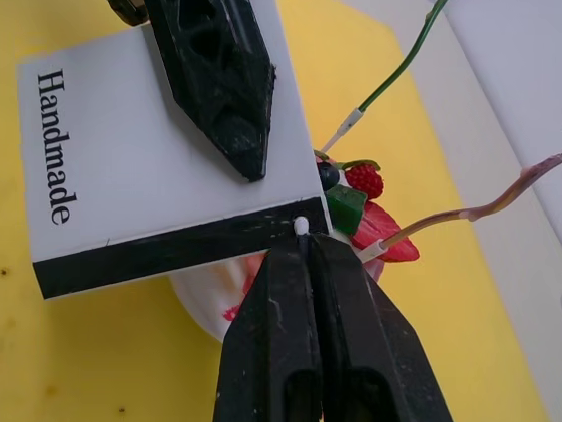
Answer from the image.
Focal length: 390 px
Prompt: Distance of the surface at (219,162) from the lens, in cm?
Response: 11.7

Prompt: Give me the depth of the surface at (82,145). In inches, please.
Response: 4.8

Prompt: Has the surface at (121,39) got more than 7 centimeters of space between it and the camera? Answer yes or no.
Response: yes

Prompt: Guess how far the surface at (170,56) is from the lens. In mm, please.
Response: 111

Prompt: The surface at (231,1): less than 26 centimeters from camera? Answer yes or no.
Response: yes

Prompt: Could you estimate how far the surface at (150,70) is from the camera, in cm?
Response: 12.4

